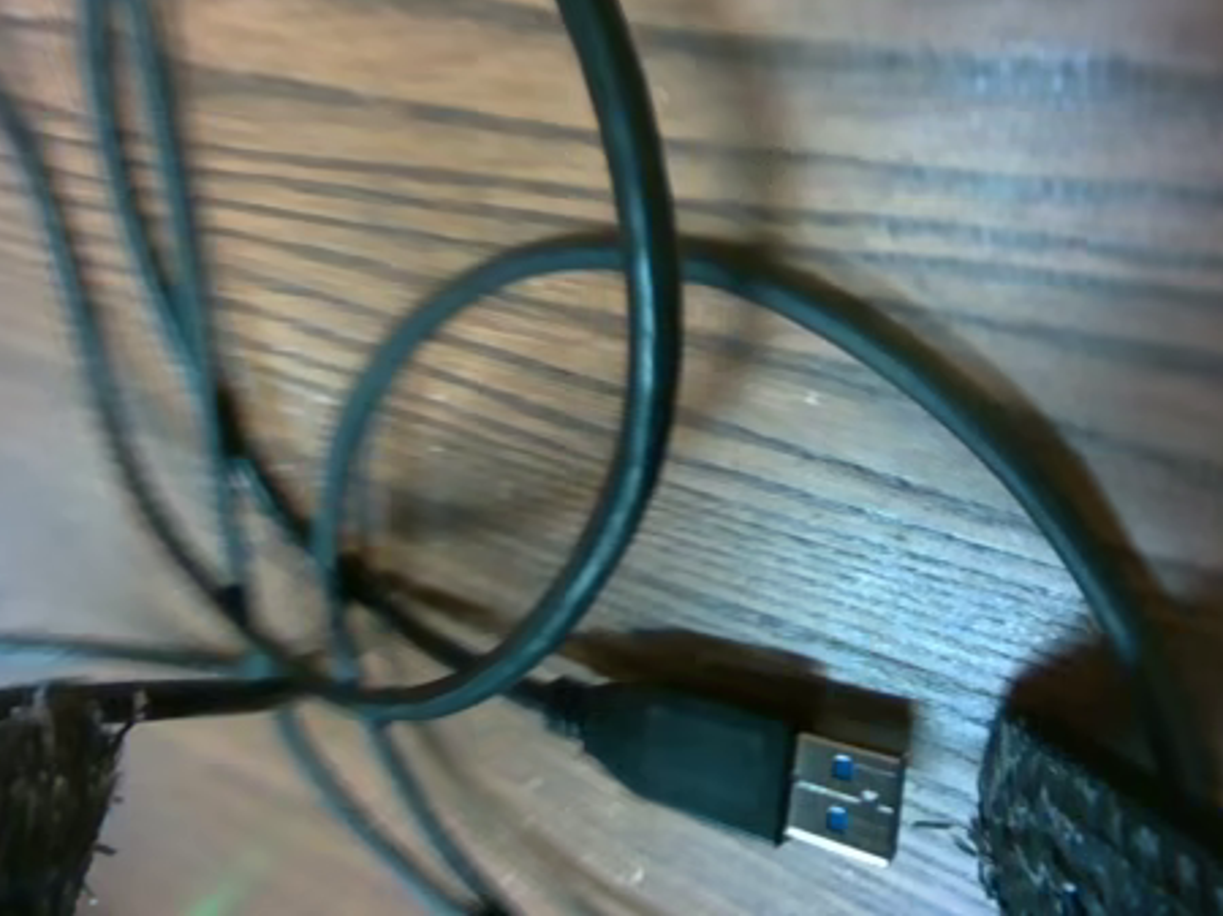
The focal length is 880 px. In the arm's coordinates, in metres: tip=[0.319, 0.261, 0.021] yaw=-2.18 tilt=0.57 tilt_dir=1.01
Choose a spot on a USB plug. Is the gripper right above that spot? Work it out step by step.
USB plug: at (784, 767)
Spot straight below the gripper: (680, 601)
Gap right in the image: about 0.018 m
Gap up in the image: about -0.014 m
Image right, in the arm's axes = (cos(yaw), sin(yaw)) = (cos(-2.18), sin(-2.18)) = (-0.572, -0.820)
Image up, in the arm's axes = (-sin(yaw), cos(yaw)) = (0.820, -0.572)
Move = gap right * image right + gap up * image up = 0.018 * (-0.572, -0.820) + (-0.014) * (0.820, -0.572) = (-0.022, -0.007) m
Target = tip + move = (0.319, 0.261) + (-0.022, -0.007) = (0.297, 0.254) m
Distance to move = sqrt((-0.022)^2 + (-0.007)^2) = 0.023 m
Lined up (within 0.02 m)? 0.023 >= 0.02, so no
